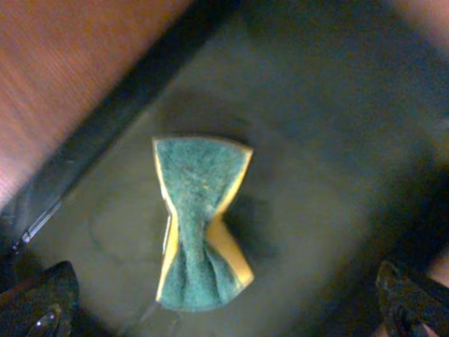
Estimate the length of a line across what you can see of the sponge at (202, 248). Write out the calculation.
Real size ≈ 9.2 cm
Opposite edges: (202, 137), (202, 311)
Apparent size = 311 − 137 = 174 px
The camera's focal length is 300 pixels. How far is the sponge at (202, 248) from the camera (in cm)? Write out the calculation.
Depth = focal length × real size ÷ apparent size = 300 × 9.2 ÷ 174 = 15.9 cm
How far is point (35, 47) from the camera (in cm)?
18.8
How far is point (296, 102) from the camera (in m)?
0.19
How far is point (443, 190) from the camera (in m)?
0.19
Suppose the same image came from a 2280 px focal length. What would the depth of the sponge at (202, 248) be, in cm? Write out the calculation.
Depth = focal length × real size ÷ apparent size = 2280 × 9.2 ÷ 174 = 120.6 cm
